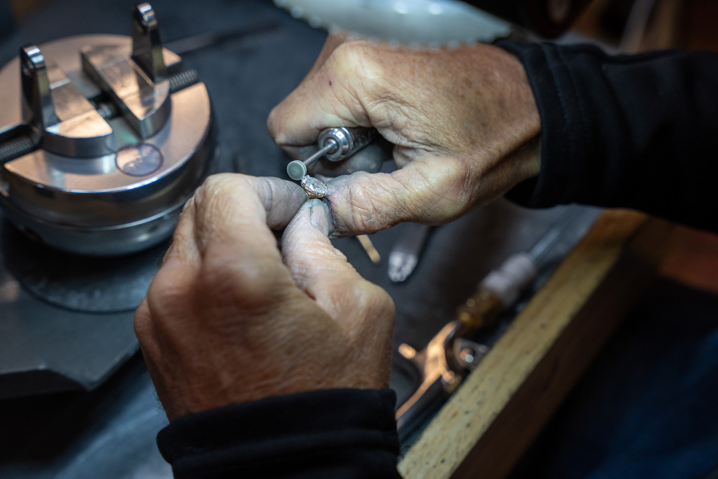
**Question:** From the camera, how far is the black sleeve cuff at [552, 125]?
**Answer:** Approx. 30 cm.

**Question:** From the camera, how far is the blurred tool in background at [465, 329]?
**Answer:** Approx. 34 cm.

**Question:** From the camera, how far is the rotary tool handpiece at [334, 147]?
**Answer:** Approx. 28 cm.

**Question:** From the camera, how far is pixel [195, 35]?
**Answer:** Approx. 41 cm.

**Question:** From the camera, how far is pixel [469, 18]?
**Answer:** Approx. 35 cm.

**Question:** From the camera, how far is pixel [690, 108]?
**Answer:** Approx. 32 cm.

